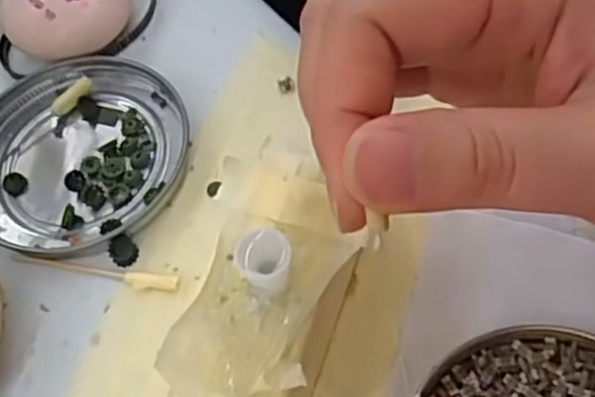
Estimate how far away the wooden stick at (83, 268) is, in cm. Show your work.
Edge pixels: (19, 261), (180, 281)
True size ≈ 5.3 cm
Apparent size = √((180 - 19)² + (281 - 261)²) = 162 px
Focal length ≈ 740 px
Distance = focal length × true size / apparent size = 740 × 5.3 / 162 = 24.2 cm
